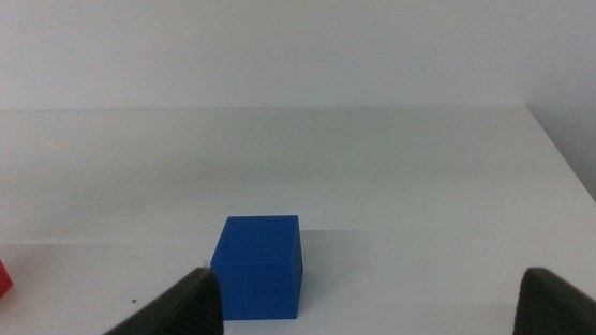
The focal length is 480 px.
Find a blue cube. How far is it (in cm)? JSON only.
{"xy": [255, 264], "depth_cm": 28.9}
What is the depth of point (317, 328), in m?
0.310
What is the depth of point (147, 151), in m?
0.535
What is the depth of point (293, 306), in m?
0.310
